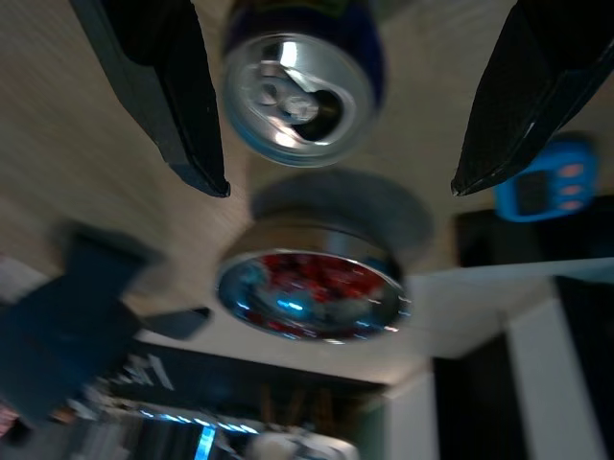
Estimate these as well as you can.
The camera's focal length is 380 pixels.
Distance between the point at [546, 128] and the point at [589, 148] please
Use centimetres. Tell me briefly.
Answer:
approx 24.6 centimetres
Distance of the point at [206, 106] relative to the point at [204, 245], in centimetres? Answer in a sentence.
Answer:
I get 35.0 centimetres.
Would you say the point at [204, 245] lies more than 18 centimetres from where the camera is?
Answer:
Yes.
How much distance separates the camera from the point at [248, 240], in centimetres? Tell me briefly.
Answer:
Roughly 33.2 centimetres.
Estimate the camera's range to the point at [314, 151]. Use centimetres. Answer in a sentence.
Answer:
It's about 16.1 centimetres away.
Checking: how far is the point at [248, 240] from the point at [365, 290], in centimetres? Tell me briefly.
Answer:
Somewhere around 13.4 centimetres.
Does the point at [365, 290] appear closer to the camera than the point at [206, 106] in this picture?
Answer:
No.
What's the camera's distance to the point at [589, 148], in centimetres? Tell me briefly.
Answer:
About 26.6 centimetres from the camera.
